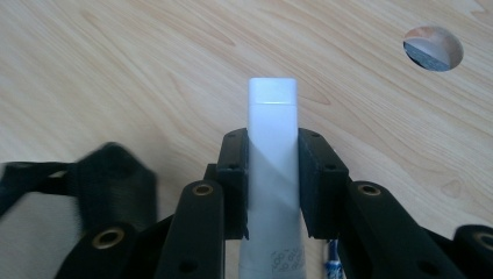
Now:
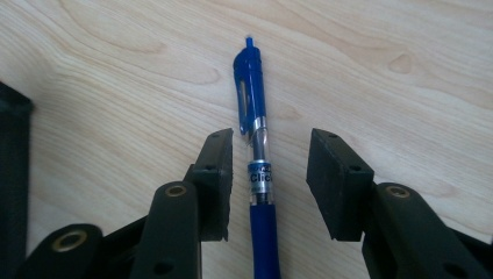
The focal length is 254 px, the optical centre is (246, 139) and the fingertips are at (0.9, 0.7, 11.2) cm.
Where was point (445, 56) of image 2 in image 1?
[491, 187]
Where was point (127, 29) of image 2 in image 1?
[229, 119]
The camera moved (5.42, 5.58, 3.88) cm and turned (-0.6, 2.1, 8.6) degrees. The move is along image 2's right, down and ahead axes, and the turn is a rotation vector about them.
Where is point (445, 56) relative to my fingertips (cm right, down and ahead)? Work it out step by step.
Same point in image 1: (491, 187)
Lens distortion: small
With the camera's turn undone = (491, 187) rotated by (0.6, -2.1, -8.6) degrees = (477, 148)
Disparity in y = 148 - 56 = 92 px
Pixels from centre = 148 - 139 = 9 px
Depth = (focal length * move down - pixels from centre * move ahead) / disparity = (254 * 5.58 - 9 * 3.88) / 92 = (1417.32 - 34.92) / 92 = 1382.4 / 92 = 15.0 cm
Right of the camera: about 11.9 cm
Down from the camera: about -5.0 cm
Offset = (right, down, depth) - fingertips = (11.9, -5.0, 15.0) - (0.9, 0.7, 11.2) = (11.0, -5.7, 3.8) cm
Between the fingers? no
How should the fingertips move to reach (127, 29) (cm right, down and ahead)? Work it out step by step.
Same point in image 1: (229, 119)
Lens distortion: small
With the camera's turn undone = (229, 119) rotated by (0.6, -2.1, -8.6) degrees = (217, 120)
Disparity in y = 120 - 29 = 91 px
Pixels from centre = 120 - 139 = -19 px
Depth = (focal length * move down - pixels from centre * move ahead) / disparity = (254 * 5.58 - (-19) * 3.88) / 91 = (1417.32 - (-73.72)) / 91 = 1491.04 / 91 = 16.4 cm
Right of the camera: about -7.8 cm
Down from the camera: about -7.2 cm
Offset = (right, down, depth) - fingertips = (-7.8, -7.2, 16.4) - (0.9, 0.7, 11.2) = (-8.7, -7.9, 5.2) cm
Between the fingers? no
